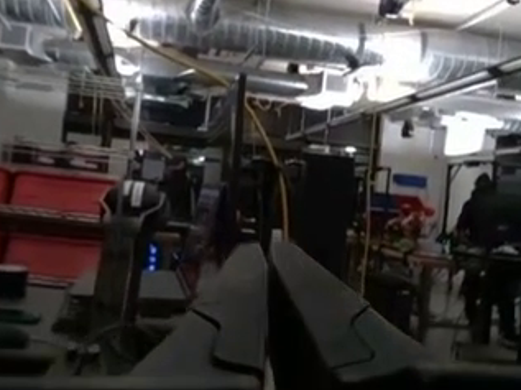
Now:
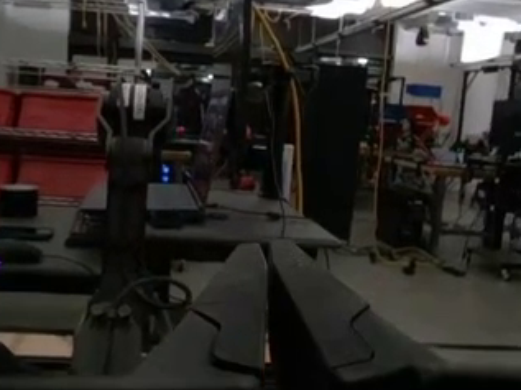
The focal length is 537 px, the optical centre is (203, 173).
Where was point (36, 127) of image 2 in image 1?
[28, 205]
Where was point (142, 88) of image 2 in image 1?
[140, 184]
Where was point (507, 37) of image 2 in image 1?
[488, 132]
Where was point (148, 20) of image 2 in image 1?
[144, 103]
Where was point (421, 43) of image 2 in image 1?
[406, 135]
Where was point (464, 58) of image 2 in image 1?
[447, 151]
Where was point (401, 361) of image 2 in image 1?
on the gripper
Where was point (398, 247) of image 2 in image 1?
hidden
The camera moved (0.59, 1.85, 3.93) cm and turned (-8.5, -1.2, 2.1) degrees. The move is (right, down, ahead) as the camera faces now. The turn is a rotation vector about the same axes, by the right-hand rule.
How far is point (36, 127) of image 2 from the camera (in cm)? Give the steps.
Match in image 1: (28, 205)
Lens distortion: small
With the camera's turn undone = (28, 205) rotated by (8.5, 1.2, -2.1) degrees = (40, 131)
Parallax in x = 40 - 36 = 4 px, too small to triangulate
Estimated depth ≈ 255.4 cm
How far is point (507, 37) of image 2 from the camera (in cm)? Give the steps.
Match in image 1: (488, 132)
Lens distortion: small
With the camera's turn undone = (488, 132) rotated by (8.5, 1.2, -2.1) degrees = (507, 38)
Parallax in y = 38 - 37 = 1 px, too small to triangulate
Estimated depth ≈ 517.1 cm
